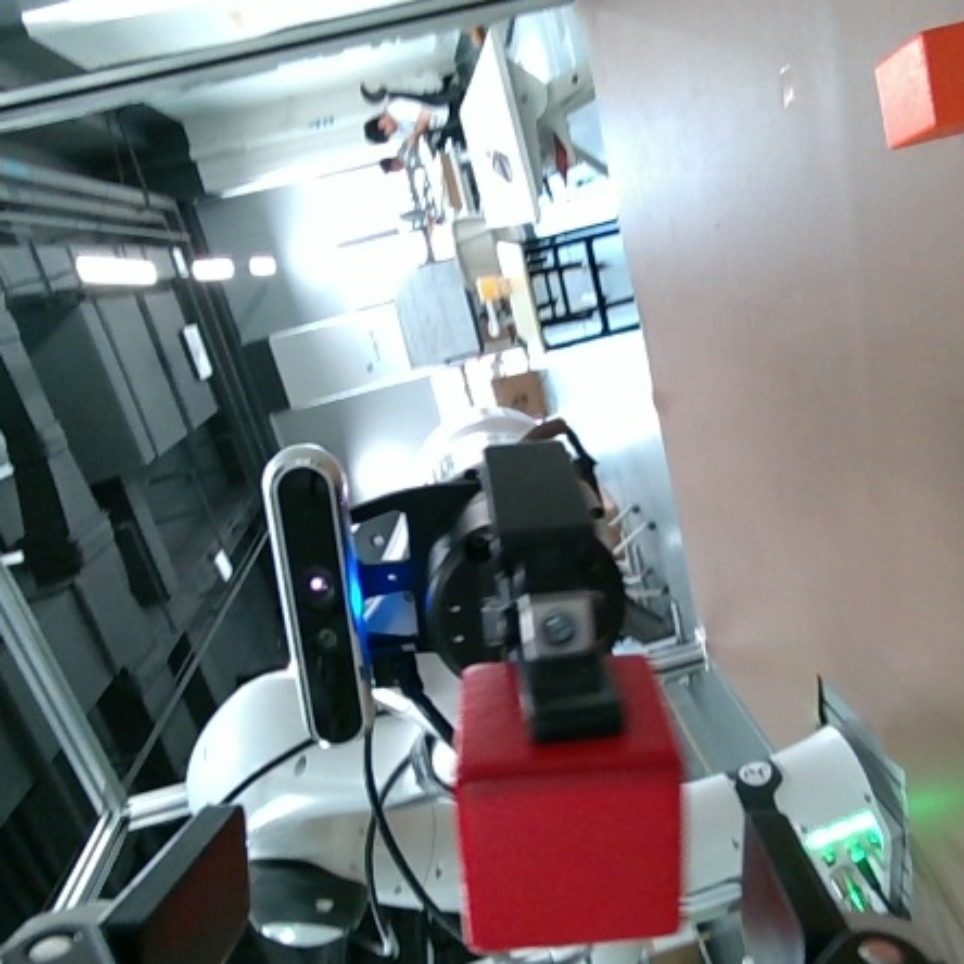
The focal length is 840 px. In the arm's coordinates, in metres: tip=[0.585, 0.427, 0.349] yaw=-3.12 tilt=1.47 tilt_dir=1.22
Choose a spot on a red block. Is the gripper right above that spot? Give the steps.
Red block: pixel (569, 826)
Where the gripper would land: right of the image
Error right in the image ≈ 0.005 m (as if seen from straight overhead; perspective puts the point's pixel left of the landing spot)
Error up in the image ≈ -0.021 m
Image right, in the arm's axes = (cos(yaw), sin(yaw)) = (cos(-3.12), sin(-3.12)) = (-1.000, -0.022)
Image up, in the arm's axes = (-sin(yaw), cos(yaw)) = (0.022, -1.000)
Move = error right * image right + error up * image up = 0.005 * (-1.000, -0.022) + (-0.021) * (0.022, -1.000) = (-0.005, 0.021) m
Target = tip + move = (0.585, 0.427) + (-0.005, 0.021) = (0.580, 0.448) m
Distance to move = sqrt((-0.005)^2 + 0.021^2) = 0.022 m
Lined up (within 0.02 m)? 0.022 >= 0.02, so no
